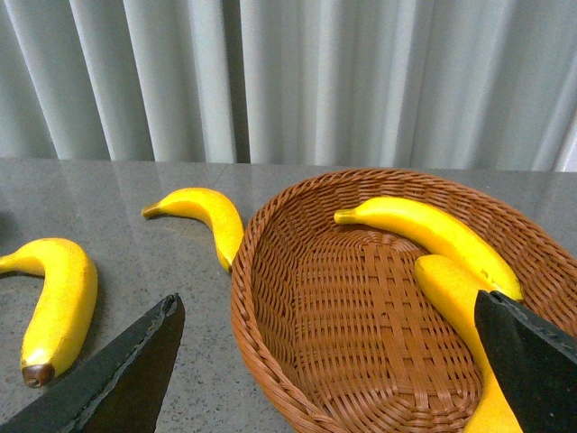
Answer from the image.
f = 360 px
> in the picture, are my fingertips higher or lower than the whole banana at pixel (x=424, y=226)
lower
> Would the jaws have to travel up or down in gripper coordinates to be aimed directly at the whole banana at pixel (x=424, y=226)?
down
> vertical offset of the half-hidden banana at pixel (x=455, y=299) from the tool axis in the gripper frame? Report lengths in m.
down: 0.118 meters
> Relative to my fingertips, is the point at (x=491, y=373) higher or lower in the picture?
lower
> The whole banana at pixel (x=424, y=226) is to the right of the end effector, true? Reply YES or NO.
YES
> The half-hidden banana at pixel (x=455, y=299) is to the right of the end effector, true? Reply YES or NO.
YES
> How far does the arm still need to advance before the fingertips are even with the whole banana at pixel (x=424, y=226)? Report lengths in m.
around 0.234 meters
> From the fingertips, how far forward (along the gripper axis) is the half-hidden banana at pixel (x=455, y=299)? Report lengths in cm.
around 13.0 centimeters
